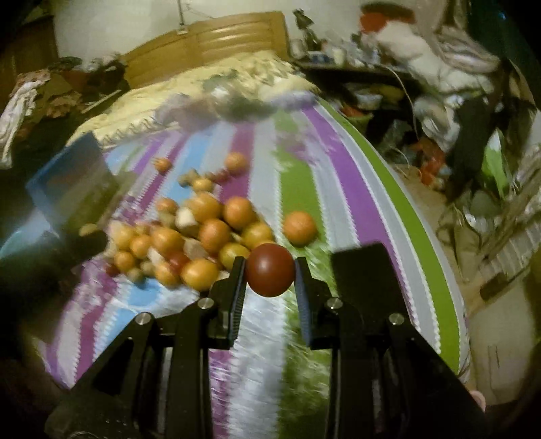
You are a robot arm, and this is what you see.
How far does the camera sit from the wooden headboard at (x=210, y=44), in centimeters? Estimated at 118.8 cm.
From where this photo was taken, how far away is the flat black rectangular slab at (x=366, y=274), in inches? Around 8.5 in.
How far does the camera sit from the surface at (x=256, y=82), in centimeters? 67.6 cm.
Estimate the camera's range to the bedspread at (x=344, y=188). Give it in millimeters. The bedspread at (x=344, y=188) sits about 321 mm away.
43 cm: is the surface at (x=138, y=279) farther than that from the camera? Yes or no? No
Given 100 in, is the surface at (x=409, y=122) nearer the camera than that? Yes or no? Yes
